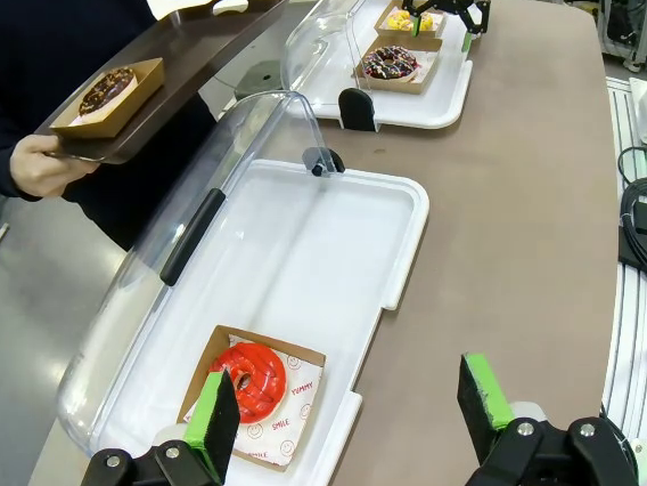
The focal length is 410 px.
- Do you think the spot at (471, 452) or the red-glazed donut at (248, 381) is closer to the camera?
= spot at (471, 452)
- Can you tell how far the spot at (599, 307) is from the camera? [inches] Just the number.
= 15.6
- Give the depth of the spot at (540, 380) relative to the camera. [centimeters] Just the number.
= 37.7
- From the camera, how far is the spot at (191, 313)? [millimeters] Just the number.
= 522
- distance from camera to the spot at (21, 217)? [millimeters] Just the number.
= 2469
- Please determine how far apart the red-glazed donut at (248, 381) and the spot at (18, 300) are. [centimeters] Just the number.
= 239.9
